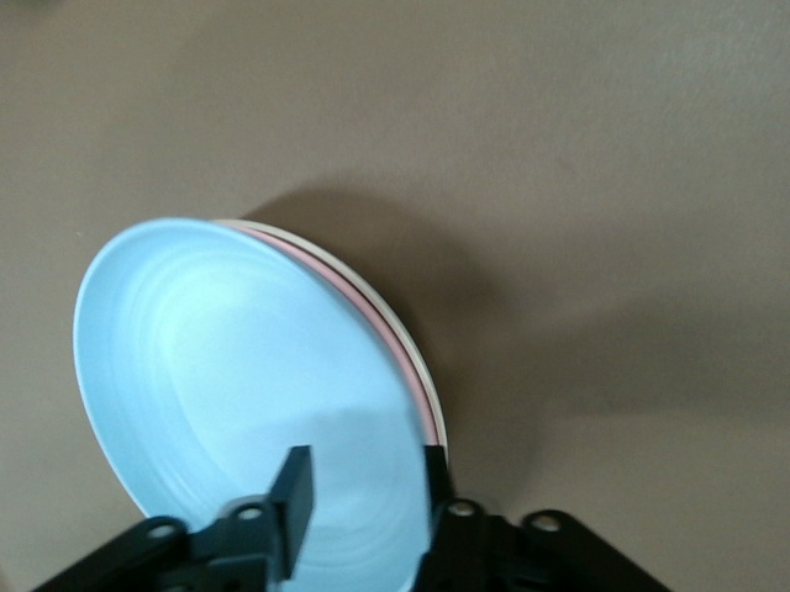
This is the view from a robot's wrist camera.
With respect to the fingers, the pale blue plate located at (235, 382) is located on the left.
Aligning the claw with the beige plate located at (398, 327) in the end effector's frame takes 11 mm right and 45 mm up.
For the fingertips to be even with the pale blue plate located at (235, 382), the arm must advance 78 mm.
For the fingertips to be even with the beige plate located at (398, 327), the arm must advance 30 mm.
